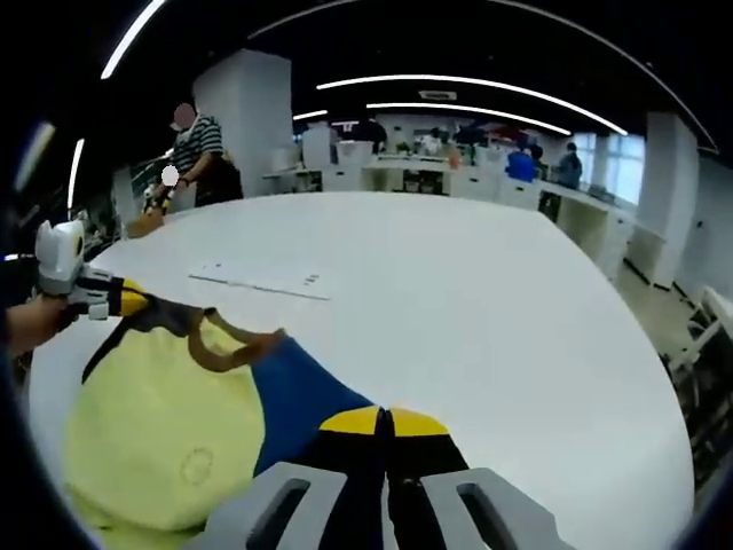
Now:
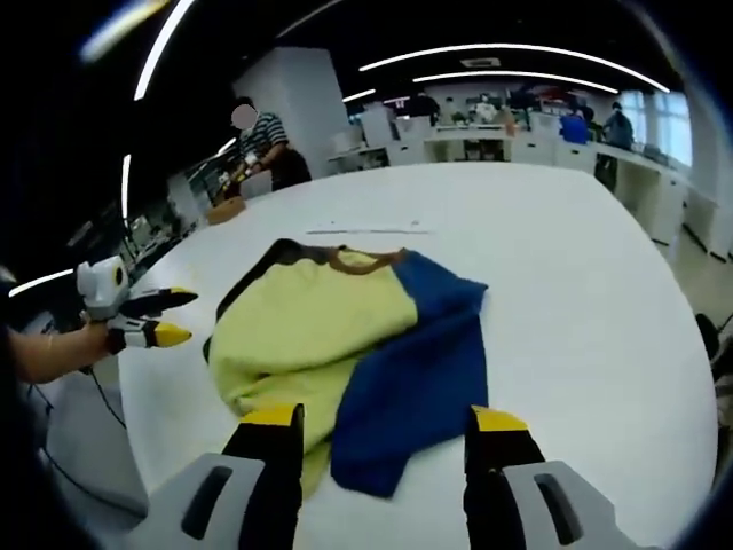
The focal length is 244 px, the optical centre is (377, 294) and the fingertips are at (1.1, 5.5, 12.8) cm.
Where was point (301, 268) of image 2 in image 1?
[156, 340]
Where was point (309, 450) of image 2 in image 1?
out of view
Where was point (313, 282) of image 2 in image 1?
[165, 366]
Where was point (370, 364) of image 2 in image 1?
out of view
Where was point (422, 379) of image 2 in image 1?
out of view
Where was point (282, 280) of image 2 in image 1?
[133, 354]
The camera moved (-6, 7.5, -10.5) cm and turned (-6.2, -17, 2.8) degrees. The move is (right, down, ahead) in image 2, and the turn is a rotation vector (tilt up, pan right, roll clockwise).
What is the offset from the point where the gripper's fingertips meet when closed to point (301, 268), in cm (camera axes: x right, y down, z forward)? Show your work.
In image 1: (156, 340)
Lens distortion: too large to triangulate
Estimated depth ~ 34.7 cm
Right of the camera ~ -11.3 cm
Down from the camera ~ -3.8 cm
From the fingertips = (right, down, depth) - fingertips = (-11.3, -3.8, 34.7) - (1.1, 5.5, 12.8) = (-12.4, -9.3, 21.9) cm
If I closed now, would that point be between the fingertips? no
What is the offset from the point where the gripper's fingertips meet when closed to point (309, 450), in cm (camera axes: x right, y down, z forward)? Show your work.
In image 1: out of view, so can't triangulate
Estimated depth ~ 14.9 cm
Right of the camera ~ -5.1 cm
Down from the camera ~ 11.6 cm
From the fingertips = (right, down, depth) - fingertips = (-5.1, 11.6, 14.9) - (1.1, 5.5, 12.8) = (-6.2, 6.1, 2.1) cm
If I closed now, would that point be between the fingertips? no
